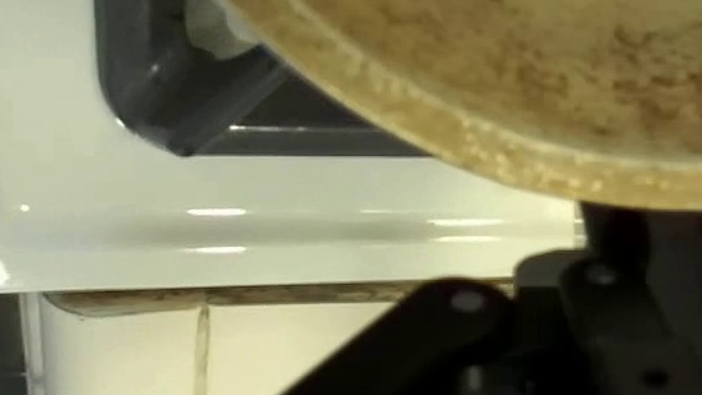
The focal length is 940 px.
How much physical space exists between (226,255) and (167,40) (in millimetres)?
66

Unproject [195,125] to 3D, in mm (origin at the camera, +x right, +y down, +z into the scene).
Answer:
(-32, -16, 207)

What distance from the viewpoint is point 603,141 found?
4.58 inches

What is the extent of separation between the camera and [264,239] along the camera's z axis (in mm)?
258

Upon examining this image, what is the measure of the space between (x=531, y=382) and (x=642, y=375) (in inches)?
1.05

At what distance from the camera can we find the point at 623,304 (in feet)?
0.377

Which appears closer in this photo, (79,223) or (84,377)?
(79,223)

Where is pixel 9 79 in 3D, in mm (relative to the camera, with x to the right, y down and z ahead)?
(-74, -27, 222)

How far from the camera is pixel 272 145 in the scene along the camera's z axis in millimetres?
231

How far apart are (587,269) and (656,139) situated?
0.066ft

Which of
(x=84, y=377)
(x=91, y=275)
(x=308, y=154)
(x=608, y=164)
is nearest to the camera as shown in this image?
(x=608, y=164)

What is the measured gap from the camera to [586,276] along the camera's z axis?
0.124 m

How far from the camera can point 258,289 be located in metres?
0.272

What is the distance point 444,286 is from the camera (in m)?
0.122

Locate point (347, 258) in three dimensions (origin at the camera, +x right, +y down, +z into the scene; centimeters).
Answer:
(0.0, 1.7, 26.4)

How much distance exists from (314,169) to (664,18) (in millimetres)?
125

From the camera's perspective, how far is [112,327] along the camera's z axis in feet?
0.880

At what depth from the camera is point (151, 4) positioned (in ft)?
0.694

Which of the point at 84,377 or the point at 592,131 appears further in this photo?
the point at 84,377

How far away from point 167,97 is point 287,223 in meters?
0.055

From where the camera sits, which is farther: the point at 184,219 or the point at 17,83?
the point at 184,219

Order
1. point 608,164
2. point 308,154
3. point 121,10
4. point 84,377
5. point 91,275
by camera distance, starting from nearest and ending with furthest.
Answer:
1. point 608,164
2. point 121,10
3. point 308,154
4. point 91,275
5. point 84,377

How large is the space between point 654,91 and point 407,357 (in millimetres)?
51
